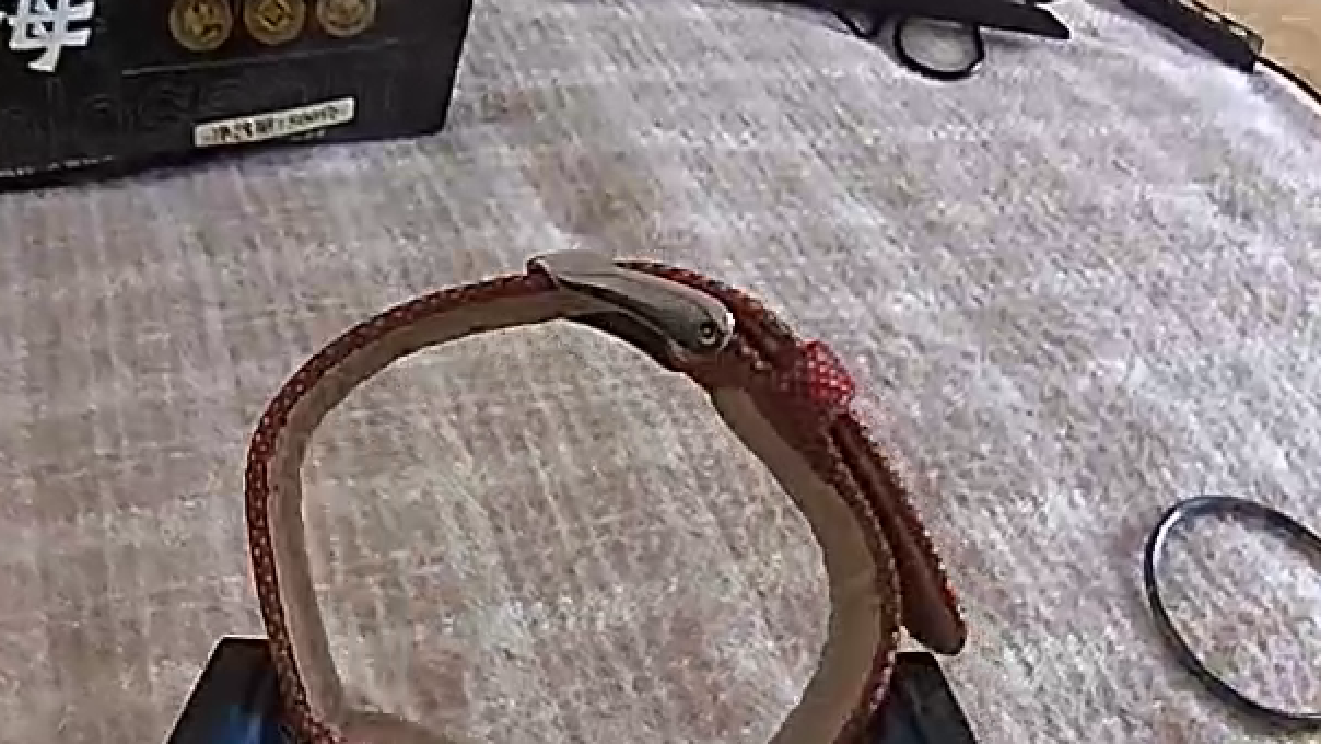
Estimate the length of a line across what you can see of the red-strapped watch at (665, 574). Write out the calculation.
True size ~ 5.5 cm
Edge pixels: (285, 702), (907, 494)
Size in the image = sqrt((907 - 285)**2 + (702 - 494)**2) = 656 px
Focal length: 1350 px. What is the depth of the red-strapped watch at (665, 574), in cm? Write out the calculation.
Depth = focal length * true size / size in the image = 1350 * 5.5 / 656 = 11.3 cm
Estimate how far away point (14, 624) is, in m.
0.244
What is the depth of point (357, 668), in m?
0.252
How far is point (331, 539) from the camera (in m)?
0.274
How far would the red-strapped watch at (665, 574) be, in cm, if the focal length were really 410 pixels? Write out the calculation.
Depth = focal length * true size / size in the image = 410 * 5.5 / 656 = 3.4 cm
